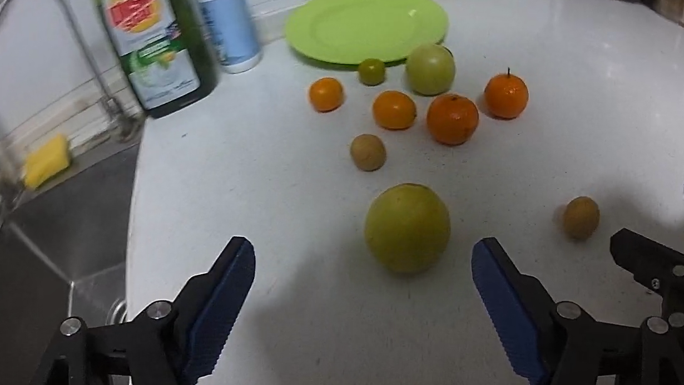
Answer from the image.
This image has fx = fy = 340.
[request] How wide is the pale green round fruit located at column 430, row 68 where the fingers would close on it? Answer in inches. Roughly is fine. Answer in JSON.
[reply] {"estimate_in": 2}
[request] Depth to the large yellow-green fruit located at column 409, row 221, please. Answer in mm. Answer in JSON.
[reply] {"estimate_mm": 169}
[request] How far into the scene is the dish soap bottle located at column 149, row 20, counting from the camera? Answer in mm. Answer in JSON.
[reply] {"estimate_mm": 308}
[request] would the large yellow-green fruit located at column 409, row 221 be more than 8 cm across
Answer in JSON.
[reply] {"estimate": false}
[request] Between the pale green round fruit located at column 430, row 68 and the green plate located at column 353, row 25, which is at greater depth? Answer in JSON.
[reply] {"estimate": "green plate"}
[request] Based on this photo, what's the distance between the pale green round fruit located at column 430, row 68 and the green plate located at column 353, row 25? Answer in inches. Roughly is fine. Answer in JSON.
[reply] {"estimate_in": 8}
